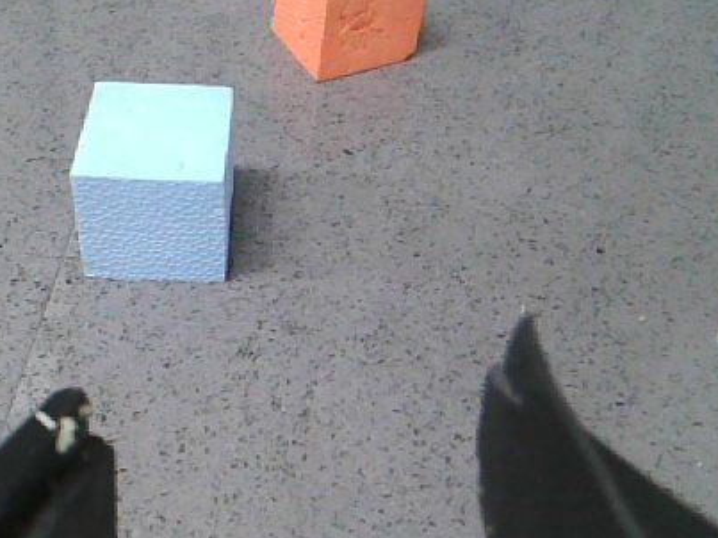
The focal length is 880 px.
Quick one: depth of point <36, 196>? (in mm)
394
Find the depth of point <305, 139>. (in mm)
441
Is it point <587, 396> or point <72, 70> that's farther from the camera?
point <72, 70>
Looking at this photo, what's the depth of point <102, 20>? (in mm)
496
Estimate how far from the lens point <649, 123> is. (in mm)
476
